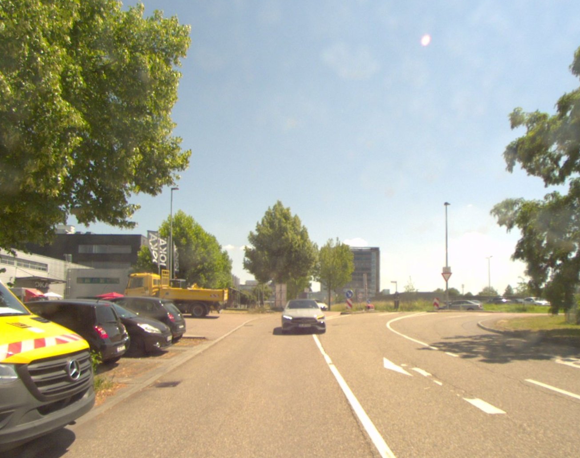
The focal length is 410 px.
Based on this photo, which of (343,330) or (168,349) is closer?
(168,349)

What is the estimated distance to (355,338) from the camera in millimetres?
15511

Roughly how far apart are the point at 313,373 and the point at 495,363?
4782mm

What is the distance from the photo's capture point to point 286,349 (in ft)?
40.7

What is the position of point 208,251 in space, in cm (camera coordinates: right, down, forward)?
(-910, 266, 4591)

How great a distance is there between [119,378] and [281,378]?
11.4 ft

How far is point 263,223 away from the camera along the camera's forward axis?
38.9 m

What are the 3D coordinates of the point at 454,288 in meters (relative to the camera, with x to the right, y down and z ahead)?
(12.30, 4.44, 29.80)

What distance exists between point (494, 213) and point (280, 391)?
11659mm

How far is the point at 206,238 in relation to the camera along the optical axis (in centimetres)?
4659

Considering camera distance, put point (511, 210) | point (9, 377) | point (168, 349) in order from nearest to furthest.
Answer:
point (9, 377), point (168, 349), point (511, 210)

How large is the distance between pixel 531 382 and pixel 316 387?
4.23m

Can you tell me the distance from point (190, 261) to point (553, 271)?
38.3 meters

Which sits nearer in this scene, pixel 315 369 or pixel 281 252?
pixel 315 369

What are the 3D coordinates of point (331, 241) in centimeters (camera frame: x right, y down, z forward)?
(553, 180, 5509)

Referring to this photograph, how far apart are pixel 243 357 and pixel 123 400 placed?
16.1 feet

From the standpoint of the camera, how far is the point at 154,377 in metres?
8.37

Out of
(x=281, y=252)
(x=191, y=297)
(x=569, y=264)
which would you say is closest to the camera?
(x=569, y=264)

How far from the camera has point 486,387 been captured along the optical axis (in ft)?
23.5

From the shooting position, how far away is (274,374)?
857 cm

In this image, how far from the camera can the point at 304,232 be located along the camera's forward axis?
3893 cm

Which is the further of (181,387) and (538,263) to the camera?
(538,263)

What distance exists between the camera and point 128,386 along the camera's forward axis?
7544mm
